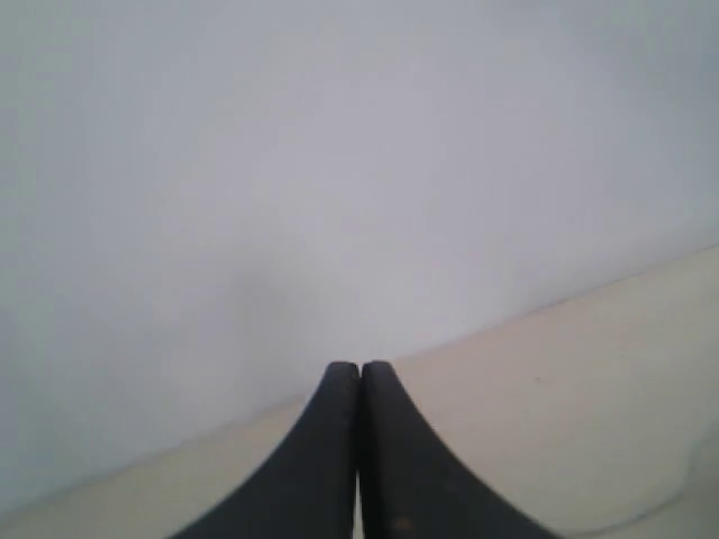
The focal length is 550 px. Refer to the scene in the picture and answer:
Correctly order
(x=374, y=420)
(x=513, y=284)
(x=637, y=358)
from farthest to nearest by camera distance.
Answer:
(x=513, y=284) > (x=637, y=358) > (x=374, y=420)

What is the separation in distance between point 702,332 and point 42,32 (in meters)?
0.756

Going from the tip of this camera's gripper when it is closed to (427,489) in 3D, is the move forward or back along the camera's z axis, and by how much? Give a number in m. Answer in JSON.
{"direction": "back", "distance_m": 0.049}

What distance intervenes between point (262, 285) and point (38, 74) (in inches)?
13.75

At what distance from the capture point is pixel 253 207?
67.4 centimetres

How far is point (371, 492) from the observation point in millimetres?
91

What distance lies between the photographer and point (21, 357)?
0.746 meters

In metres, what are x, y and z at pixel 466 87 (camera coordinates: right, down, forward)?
(0.123, -0.181, 0.625)

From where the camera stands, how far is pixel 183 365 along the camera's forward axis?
742 mm

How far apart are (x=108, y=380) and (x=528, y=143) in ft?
2.036

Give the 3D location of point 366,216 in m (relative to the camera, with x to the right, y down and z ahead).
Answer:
(0.011, -0.039, 0.673)

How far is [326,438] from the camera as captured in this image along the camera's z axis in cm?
8.4

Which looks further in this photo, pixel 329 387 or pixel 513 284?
pixel 513 284

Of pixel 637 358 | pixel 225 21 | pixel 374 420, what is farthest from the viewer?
pixel 225 21

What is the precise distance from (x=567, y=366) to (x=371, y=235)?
10.44 inches

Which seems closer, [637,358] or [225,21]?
[637,358]

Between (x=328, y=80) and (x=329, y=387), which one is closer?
(x=329, y=387)

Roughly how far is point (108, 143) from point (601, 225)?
1.947 ft

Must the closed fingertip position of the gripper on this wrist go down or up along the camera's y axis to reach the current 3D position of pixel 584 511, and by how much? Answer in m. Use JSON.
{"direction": "down", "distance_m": 0.157}

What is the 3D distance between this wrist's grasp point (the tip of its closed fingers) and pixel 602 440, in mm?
413

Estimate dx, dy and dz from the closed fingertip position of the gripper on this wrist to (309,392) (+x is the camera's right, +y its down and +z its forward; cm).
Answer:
(-6.4, 16.3, 62.5)

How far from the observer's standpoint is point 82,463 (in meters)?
0.790

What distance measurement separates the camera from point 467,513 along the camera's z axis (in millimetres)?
66

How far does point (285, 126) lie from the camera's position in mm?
644

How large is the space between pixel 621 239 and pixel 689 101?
0.555 ft

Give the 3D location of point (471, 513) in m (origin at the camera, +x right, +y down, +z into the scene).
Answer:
(0.013, 0.031, 0.066)

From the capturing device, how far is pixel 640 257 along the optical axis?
68.0 cm
